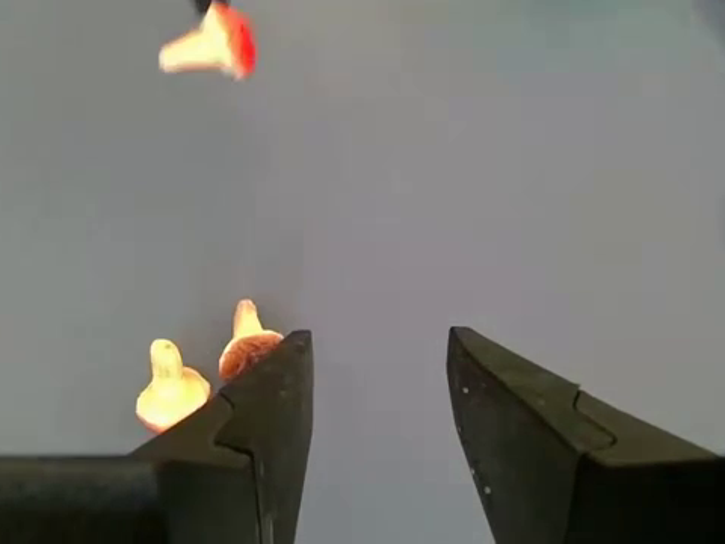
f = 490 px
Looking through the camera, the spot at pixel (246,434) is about 2.4 inches away.
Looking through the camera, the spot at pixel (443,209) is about 9.5 inches away.
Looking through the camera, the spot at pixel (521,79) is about 11.0 inches away.
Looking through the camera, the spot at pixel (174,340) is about 8.0 inches away.
